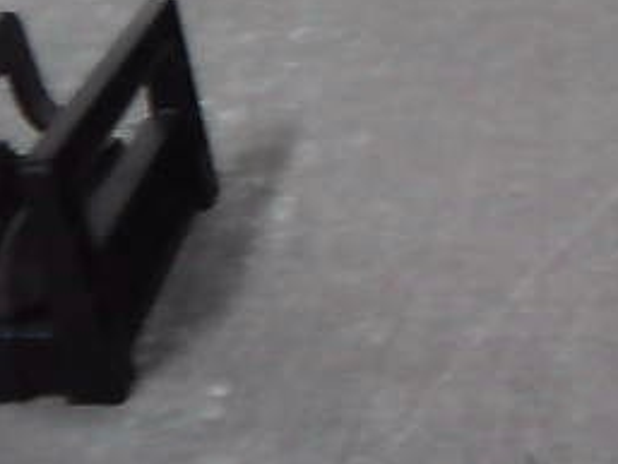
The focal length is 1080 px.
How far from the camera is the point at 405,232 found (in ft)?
1.248

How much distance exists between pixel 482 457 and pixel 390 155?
17.1cm

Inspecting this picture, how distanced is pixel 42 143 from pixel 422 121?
19.3cm

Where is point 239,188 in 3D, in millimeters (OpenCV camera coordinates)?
(-26, -16, 421)

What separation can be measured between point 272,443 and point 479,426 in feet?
0.186

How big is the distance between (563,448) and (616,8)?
1.017 feet

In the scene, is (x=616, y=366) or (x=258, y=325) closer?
(x=616, y=366)

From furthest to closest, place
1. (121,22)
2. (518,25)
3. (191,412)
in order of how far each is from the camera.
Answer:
1. (121,22)
2. (518,25)
3. (191,412)

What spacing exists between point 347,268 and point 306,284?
0.051 feet

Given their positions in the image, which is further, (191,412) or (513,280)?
(513,280)

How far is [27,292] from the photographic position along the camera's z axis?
1.098 feet

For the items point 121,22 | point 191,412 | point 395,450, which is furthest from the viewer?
point 121,22

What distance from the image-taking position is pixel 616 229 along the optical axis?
14.34 inches

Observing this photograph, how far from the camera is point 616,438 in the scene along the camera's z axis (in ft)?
0.926

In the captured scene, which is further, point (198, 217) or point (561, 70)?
point (561, 70)

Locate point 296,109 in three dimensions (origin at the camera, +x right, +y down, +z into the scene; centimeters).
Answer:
(-0.5, -5.2, 47.1)

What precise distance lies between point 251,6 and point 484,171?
0.708 ft

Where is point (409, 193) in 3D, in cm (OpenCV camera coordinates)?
(3.7, -1.4, 40.2)

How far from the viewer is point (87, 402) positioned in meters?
0.325

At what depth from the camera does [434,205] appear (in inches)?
15.49

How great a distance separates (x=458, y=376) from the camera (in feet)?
1.027

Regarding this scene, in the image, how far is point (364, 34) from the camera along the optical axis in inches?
20.97

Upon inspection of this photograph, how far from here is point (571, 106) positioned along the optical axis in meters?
0.445
